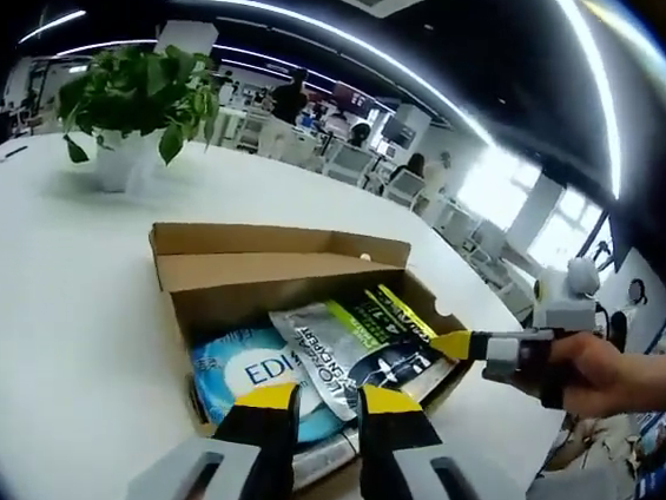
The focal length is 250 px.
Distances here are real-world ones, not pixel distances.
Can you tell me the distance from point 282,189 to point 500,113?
457.4 centimetres

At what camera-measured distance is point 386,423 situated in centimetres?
6.5

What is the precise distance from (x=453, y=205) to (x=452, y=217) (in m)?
0.357

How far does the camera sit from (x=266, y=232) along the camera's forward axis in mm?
350

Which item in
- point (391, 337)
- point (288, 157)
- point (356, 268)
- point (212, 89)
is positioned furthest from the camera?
point (288, 157)

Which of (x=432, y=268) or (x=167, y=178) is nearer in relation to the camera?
(x=167, y=178)

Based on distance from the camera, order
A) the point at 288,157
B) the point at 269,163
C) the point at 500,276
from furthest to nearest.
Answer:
the point at 288,157, the point at 500,276, the point at 269,163

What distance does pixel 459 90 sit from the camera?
3.357m

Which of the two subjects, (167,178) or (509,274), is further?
(509,274)

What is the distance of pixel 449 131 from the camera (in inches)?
192.89

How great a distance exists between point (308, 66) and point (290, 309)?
604.3cm

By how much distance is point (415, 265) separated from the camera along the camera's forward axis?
2.032 ft

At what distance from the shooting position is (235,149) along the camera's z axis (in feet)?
8.729

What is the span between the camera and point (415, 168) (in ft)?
9.456

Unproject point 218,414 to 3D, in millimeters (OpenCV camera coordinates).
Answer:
(-76, 107, 125)

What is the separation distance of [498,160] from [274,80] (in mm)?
5092

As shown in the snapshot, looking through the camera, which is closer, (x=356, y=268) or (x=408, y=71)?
(x=356, y=268)

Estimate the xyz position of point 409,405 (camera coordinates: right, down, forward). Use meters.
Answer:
(0.030, 0.059, 0.079)

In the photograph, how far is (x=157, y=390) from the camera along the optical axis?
0.144m

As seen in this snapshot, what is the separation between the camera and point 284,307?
22.4 cm

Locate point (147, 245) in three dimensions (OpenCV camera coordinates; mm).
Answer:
(-256, -11, 275)

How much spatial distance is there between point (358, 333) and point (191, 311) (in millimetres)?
150

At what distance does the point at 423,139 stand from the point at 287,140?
3.994m
